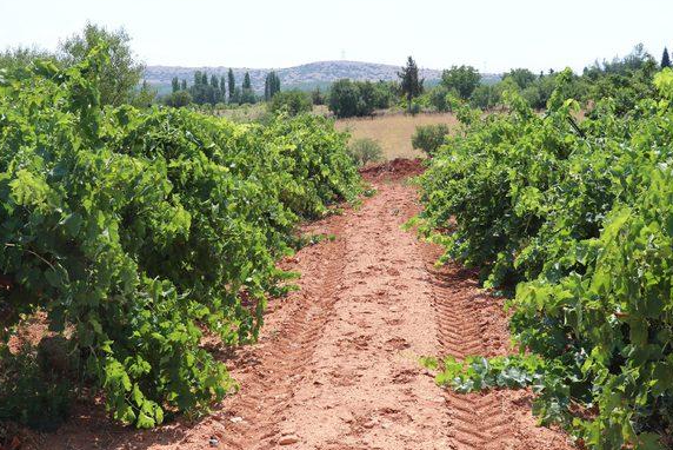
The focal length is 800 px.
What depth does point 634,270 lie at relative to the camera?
388 centimetres

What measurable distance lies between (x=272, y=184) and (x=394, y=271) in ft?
6.97

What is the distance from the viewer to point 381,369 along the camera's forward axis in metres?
6.40

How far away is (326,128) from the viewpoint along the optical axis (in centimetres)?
2122

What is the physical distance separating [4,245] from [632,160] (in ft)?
13.1

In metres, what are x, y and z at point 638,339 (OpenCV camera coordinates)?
(1.48, 0.56, 3.94)

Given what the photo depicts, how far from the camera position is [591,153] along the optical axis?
23.5ft

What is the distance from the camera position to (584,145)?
25.2 feet

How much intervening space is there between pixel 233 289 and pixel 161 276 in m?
0.62

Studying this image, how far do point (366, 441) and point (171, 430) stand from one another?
1351mm

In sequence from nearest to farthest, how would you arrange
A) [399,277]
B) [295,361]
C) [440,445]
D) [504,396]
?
[440,445] < [504,396] < [295,361] < [399,277]

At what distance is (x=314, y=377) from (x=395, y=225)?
29.1 ft

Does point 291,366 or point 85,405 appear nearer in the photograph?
point 85,405

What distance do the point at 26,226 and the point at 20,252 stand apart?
152 millimetres

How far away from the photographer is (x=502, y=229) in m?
9.59

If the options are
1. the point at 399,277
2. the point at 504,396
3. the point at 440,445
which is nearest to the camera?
the point at 440,445

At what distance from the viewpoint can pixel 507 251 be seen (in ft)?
30.2

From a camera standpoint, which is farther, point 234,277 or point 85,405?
point 234,277

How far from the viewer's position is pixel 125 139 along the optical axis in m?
6.63

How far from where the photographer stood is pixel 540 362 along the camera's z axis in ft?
18.6

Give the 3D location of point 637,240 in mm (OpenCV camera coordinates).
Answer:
(1375, 73, 3671)

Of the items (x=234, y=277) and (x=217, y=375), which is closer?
(x=217, y=375)

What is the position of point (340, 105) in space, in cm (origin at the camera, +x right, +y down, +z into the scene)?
(32, -930, 6242)
